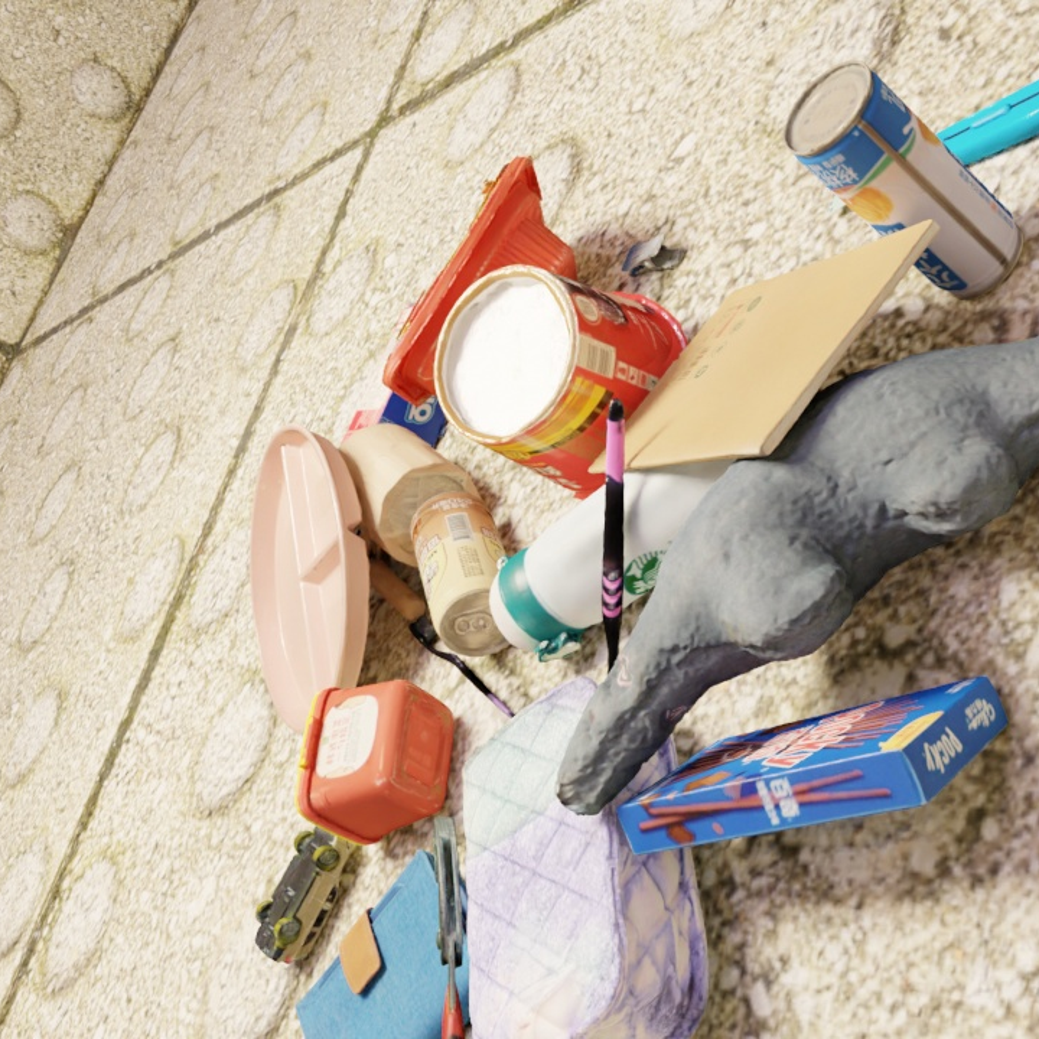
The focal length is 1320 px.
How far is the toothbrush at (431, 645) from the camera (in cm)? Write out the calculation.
Edges: (417, 618), (508, 717)
Actual size across the line of sight ≈ 8.8 cm
Apparent size = √((508 - 417)² + (717 - 618)²) = 134 px
Distance = focal length × actual size / apparent size = 1320 × 8.8 / 134 = 86.7 cm
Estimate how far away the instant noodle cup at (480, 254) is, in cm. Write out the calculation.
Edges: (533, 163), (390, 390)
Actual size across the line of sight ≈ 19.4 cm
Apparent size = √((533 - 390)² + (390 - 163)²) = 268 px
Distance = focal length × actual size / apparent size = 1320 × 19.4 / 268 = 95.6 cm
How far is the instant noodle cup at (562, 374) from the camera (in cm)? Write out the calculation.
Edges: (448, 312), (635, 410)
Actual size across the line of sight ≈ 13.0 cm
Apparent size = √((635 - 448)² + (410 - 312)²) = 211 px
Distance = focal length × actual size / apparent size = 1320 × 13.0 / 211 = 81.3 cm
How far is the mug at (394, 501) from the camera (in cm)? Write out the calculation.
Edges: (352, 430), (416, 566)
Actual size across the line of sight ≈ 11.1 cm
Apparent size = √((416 - 352)² + (566 - 430)²) = 150 px
Distance = focal length × actual size / apparent size = 1320 × 11.1 / 150 = 97.7 cm
